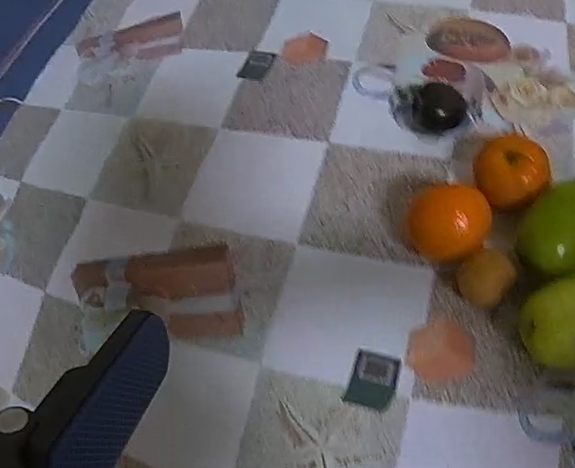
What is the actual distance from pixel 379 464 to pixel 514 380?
6.6 centimetres

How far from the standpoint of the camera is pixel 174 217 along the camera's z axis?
264mm

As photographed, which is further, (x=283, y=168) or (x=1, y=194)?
(x=1, y=194)

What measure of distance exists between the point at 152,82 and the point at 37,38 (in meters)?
0.161

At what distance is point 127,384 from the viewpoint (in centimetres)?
9.8

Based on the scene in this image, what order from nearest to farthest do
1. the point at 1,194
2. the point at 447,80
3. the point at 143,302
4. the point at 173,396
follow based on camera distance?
the point at 173,396
the point at 143,302
the point at 447,80
the point at 1,194

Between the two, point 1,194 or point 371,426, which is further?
point 1,194

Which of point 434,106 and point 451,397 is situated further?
point 434,106

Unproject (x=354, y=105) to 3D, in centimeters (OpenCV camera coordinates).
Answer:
(3.7, -7.2, 27.3)

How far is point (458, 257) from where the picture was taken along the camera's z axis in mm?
205

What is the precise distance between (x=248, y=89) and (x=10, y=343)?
0.208 metres

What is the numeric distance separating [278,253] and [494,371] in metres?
0.114

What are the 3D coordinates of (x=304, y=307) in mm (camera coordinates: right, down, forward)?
(7, 34, 227)

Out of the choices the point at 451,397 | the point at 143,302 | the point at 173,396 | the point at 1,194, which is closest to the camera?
the point at 451,397

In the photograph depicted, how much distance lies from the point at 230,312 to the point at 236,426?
54 millimetres

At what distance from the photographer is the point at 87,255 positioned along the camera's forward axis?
264 millimetres

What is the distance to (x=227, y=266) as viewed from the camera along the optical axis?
0.244 metres

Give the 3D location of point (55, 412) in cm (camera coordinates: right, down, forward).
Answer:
(-4.2, 3.3, 7.9)

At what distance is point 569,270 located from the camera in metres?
0.185

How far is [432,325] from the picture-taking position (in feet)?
0.691

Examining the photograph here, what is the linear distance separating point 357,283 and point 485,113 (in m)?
0.120

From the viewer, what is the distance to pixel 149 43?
0.336 meters

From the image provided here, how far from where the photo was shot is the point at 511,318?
0.203m
